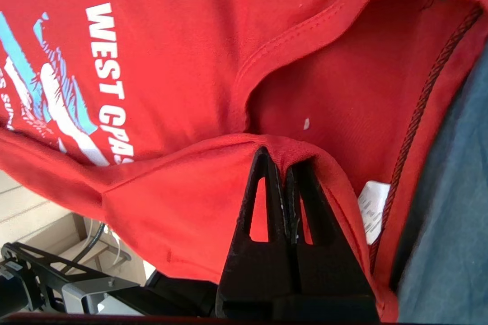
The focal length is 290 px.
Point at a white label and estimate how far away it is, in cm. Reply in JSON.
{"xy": [375, 191], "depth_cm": 14.0}
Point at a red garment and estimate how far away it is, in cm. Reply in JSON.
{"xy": [122, 81], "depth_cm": 20.8}
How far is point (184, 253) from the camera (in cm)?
21.6
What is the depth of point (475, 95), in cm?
10.4
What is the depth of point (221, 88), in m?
0.166
